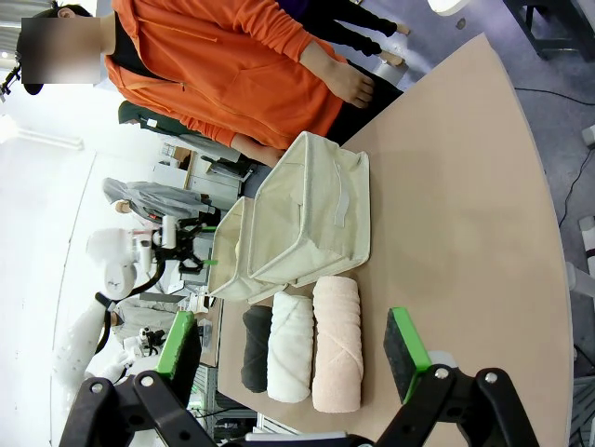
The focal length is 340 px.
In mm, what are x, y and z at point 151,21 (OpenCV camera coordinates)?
(-304, -428, 556)

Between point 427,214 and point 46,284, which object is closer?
point 427,214

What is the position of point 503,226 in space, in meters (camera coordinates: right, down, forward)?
(0.236, -0.004, 0.342)

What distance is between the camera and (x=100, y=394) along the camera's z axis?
0.082 m

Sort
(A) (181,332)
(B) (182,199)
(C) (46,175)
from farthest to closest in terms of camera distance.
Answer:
(C) (46,175) → (B) (182,199) → (A) (181,332)

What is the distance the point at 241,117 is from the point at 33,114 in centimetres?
487.4

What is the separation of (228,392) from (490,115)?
1085mm

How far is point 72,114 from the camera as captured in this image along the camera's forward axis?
12.590ft

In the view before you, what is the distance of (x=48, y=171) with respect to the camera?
4118mm

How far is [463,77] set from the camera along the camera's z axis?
42.9 cm

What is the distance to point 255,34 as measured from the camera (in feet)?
1.999

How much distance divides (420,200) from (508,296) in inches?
7.93

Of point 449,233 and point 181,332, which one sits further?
point 449,233

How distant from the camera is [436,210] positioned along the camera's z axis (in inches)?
17.42

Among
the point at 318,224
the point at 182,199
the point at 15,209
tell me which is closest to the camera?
the point at 318,224

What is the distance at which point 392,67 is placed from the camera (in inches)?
78.69

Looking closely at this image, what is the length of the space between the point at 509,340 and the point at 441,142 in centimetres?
29.3

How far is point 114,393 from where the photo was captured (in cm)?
8.9

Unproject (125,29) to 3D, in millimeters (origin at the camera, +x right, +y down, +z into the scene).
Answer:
(-365, -424, 560)

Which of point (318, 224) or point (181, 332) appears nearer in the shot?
point (181, 332)

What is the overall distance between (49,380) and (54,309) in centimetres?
105.5

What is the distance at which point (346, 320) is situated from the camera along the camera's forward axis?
0.506 meters

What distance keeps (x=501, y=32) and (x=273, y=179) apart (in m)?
1.424
